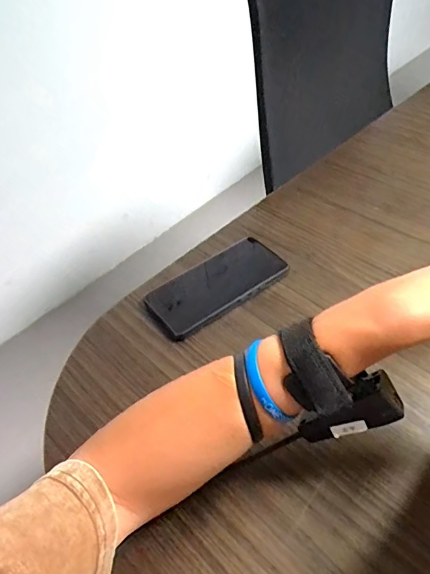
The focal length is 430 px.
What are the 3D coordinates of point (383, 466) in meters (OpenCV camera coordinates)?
(0.141, 0.150, 0.363)

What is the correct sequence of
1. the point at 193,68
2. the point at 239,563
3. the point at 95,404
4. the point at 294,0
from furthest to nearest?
1. the point at 193,68
2. the point at 294,0
3. the point at 95,404
4. the point at 239,563

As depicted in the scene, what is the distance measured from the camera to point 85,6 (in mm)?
947

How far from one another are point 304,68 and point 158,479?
26.69 inches

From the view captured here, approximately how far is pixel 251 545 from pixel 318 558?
0.05m

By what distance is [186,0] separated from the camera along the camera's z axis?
4.300ft

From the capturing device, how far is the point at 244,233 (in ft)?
1.87

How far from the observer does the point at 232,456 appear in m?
0.29

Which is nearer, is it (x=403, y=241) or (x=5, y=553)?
(x=5, y=553)

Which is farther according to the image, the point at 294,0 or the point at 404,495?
the point at 294,0

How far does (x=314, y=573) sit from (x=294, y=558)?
17 mm

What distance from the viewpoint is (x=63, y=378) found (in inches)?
17.99

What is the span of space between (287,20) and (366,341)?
0.58m

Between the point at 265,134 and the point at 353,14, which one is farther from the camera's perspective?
the point at 353,14

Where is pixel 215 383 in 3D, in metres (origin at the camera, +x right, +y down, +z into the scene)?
(0.000, 0.063, 0.284)

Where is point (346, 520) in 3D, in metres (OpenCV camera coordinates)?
(0.103, 0.182, 0.339)

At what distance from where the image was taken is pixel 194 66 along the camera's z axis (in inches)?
59.94

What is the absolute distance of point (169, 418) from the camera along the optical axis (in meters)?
0.28

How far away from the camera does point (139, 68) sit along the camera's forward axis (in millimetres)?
1286

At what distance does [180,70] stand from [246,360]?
4.684 ft

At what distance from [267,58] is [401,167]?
259 mm

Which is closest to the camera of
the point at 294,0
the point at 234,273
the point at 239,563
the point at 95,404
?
the point at 239,563

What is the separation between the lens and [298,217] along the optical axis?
1.934ft
